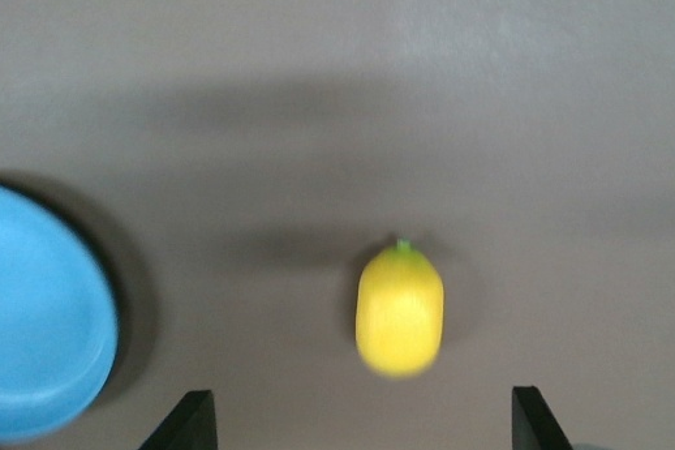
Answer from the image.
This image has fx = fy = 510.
how far ahead along the gripper direction is the blue plate at (30, 326)
Measure in centimetres. Round it.
20

how far the lemon at (399, 309) from gripper fingers
Measure in centimetres. Round it.
15

The gripper needs to line up with the blue plate at (30, 326); what side-to-side move does that take? Measure in centimetres. Round it. Positive means right.
-26

